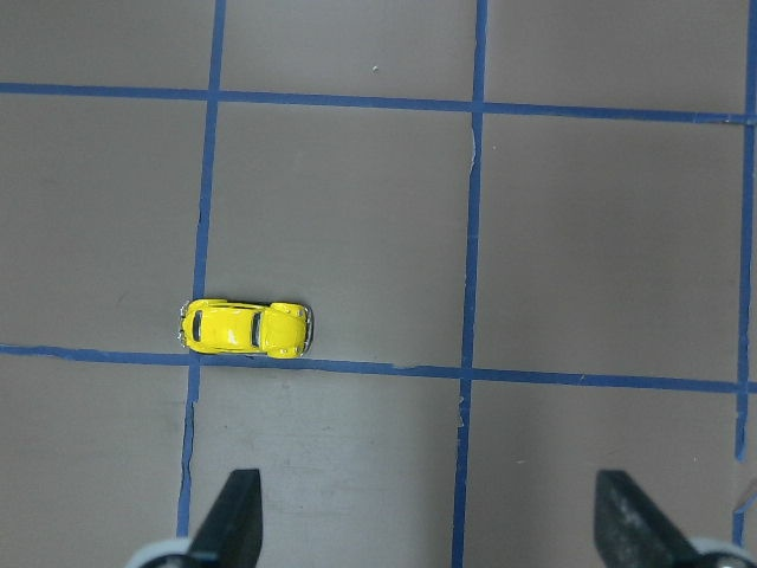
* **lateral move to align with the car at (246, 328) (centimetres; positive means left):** +12.6
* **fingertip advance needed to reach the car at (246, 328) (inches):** 11.5
